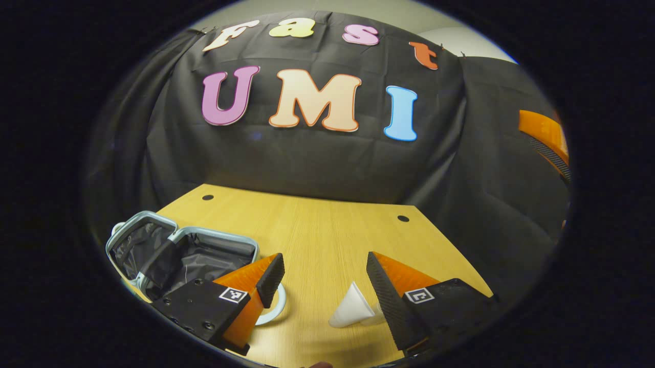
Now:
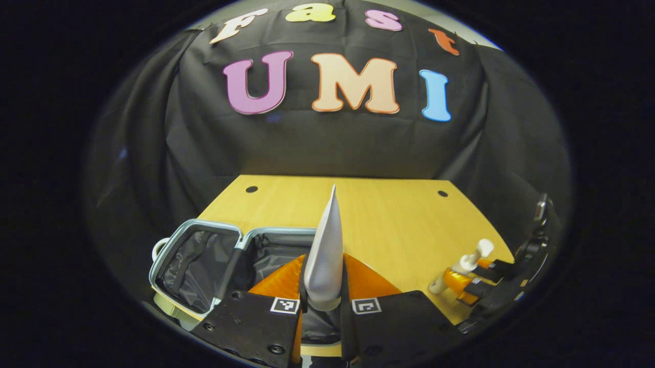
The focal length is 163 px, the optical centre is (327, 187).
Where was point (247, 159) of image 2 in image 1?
[211, 169]
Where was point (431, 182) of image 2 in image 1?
[393, 206]
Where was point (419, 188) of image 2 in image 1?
[377, 212]
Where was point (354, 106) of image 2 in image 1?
[310, 123]
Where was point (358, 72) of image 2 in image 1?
[319, 89]
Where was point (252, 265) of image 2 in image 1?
[180, 257]
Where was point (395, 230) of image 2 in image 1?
[332, 252]
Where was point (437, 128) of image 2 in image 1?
[400, 148]
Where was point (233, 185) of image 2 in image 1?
[193, 191]
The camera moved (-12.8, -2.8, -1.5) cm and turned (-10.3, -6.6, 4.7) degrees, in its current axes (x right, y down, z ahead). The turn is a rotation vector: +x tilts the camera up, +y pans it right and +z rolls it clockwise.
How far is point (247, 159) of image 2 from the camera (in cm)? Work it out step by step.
Match in image 1: (211, 169)
Lens distortion: too large to triangulate
Depth by eye ~ 69.6 cm
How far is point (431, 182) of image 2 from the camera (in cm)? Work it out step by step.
Match in image 1: (393, 206)
Lens distortion: too large to triangulate
Depth by eye ~ 69.8 cm
